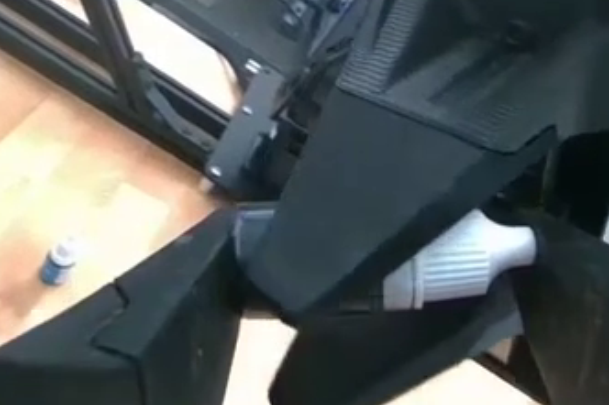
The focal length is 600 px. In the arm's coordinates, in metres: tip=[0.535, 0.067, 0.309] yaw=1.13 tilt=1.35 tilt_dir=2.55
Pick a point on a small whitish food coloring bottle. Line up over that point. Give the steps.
Small whitish food coloring bottle: pixel (459, 262)
Going straight down, the gripper lands at: (366, 241)
Offset right in the picture ≈ 0.003 m
Offset up in the picture ≈ -0.016 m
Picture right, in the arm's axes = (cos(yaw), sin(yaw)) = (cos(1.13), sin(1.13)) = (0.427, 0.904)
Picture up, in the arm's axes = (-sin(yaw), cos(yaw)) = (-0.904, 0.427)
Move = offset right × picture right + offset up × picture up = 0.003 × (0.427, 0.904) + (-0.016) × (-0.904, 0.427) = (0.016, -0.004) m
Goal = tip + move = (0.535, 0.067) + (0.016, -0.004) = (0.551, 0.063) m
Length of the move = √(0.016² + (-0.004)²) = 0.016 m
Already lined up (within 0.02 m)? 0.016 < 0.02, so yes
